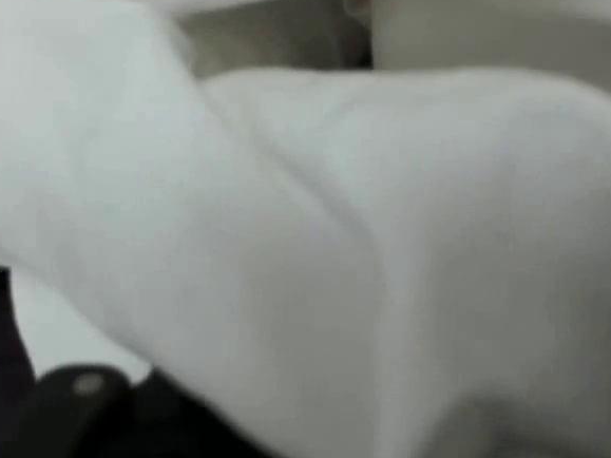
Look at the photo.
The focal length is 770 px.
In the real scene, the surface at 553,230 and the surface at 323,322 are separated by 0.034 m, point to point.
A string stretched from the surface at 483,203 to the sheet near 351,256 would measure 0.020 m.
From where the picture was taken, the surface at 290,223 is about 0.111 m away.
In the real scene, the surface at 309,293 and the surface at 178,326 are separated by 0.020 m, point to point.
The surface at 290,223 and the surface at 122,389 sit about 0.034 m from each other.
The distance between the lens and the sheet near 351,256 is 0.110 m.
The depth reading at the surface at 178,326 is 0.114 m.
